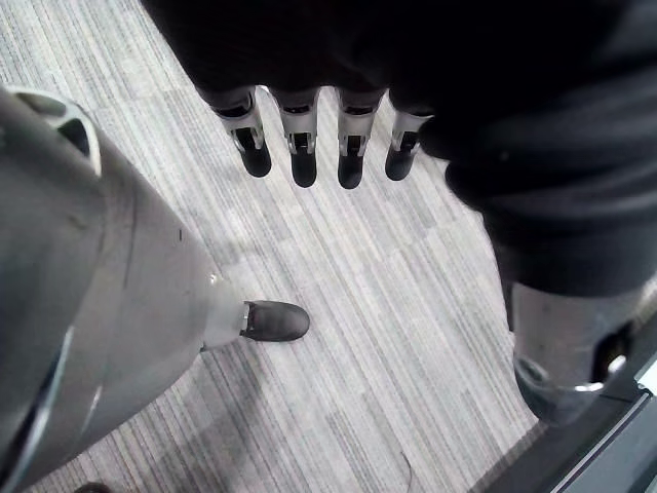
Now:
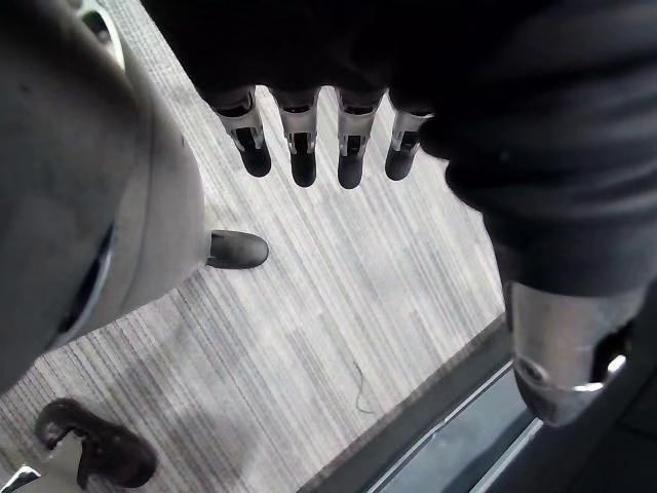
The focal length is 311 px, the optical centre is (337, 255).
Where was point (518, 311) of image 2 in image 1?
on the gripper
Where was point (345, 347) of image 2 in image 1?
[390, 433]
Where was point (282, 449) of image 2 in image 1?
out of view
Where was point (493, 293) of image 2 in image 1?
hidden
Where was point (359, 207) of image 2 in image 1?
[401, 276]
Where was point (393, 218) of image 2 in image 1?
[438, 286]
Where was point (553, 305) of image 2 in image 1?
on the gripper
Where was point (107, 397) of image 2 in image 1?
[137, 484]
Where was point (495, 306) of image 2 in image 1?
hidden
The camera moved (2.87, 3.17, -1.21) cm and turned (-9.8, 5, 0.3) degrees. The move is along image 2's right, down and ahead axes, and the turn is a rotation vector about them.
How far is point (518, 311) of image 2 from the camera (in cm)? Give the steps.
Match in image 1: it moves with the camera, so can't triangulate
Depth ≈ 8.0 cm
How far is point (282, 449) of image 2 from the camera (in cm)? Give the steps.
Match in image 1: out of view, so can't triangulate
Depth ≈ 55.4 cm
